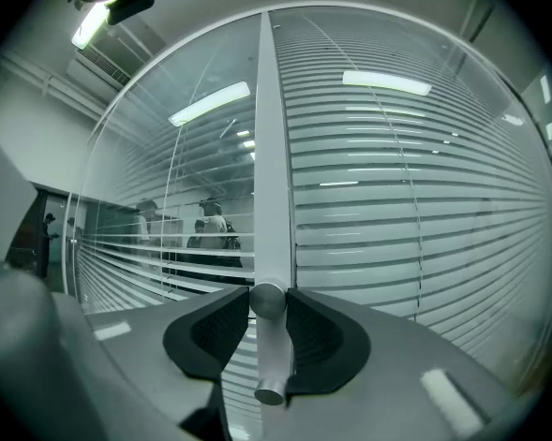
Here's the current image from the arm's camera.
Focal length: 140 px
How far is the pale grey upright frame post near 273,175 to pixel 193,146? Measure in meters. 0.174 m
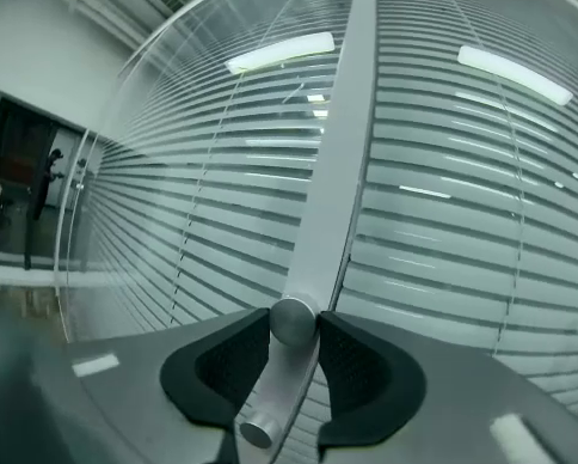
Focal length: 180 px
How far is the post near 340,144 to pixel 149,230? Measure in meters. 0.305 m
